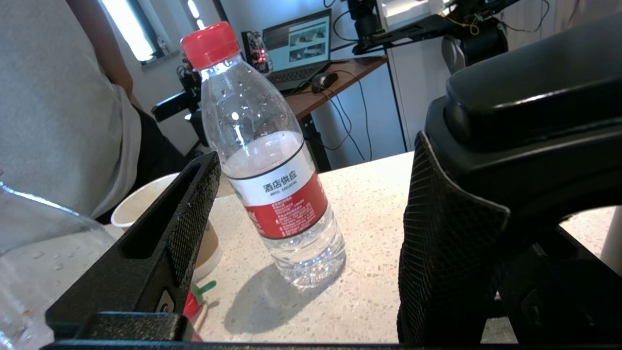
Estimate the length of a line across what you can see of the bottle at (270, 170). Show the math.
True span ~ 20.9 cm
Edge pixels: (204, 28), (323, 282)
Span in pixels = sqrt((323 - 204)**2 + (282 - 28)**2) = 280 px
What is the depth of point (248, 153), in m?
0.206
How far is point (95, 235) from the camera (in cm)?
13.7
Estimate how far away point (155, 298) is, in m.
0.075
